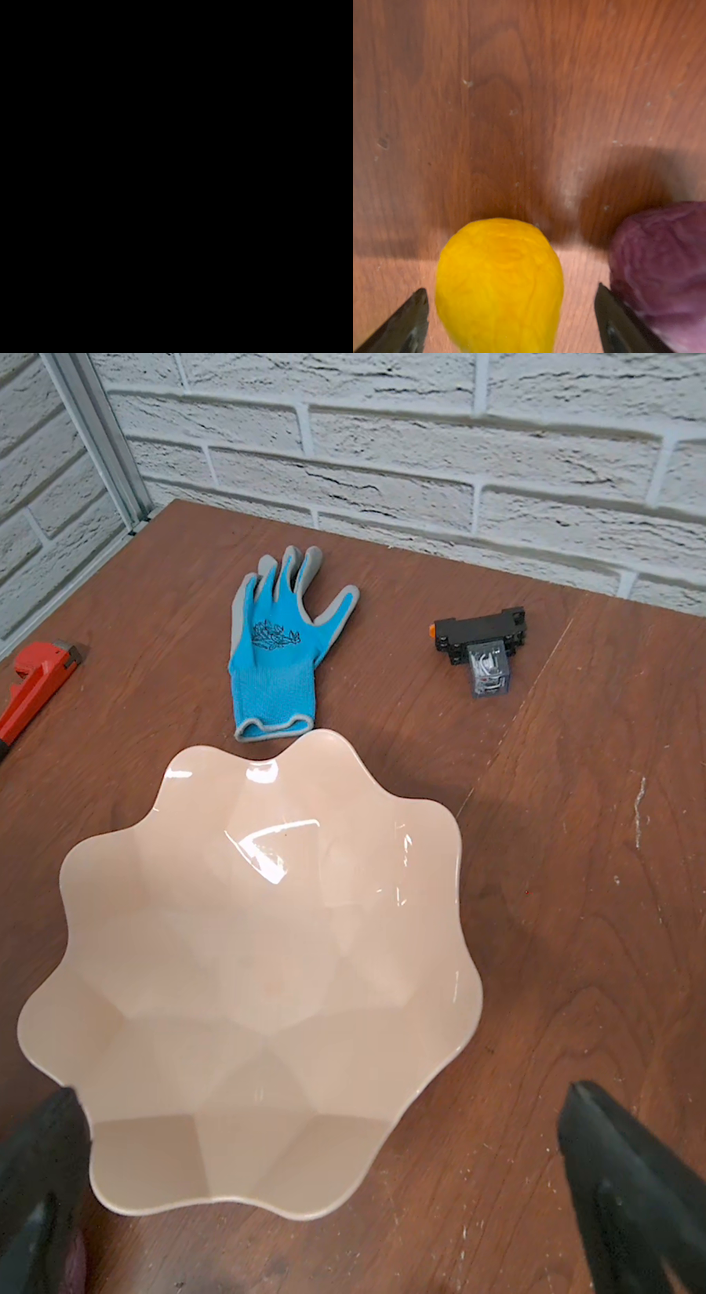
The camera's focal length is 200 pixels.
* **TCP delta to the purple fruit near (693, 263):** 7 cm to the right, 3 cm up, 1 cm back.
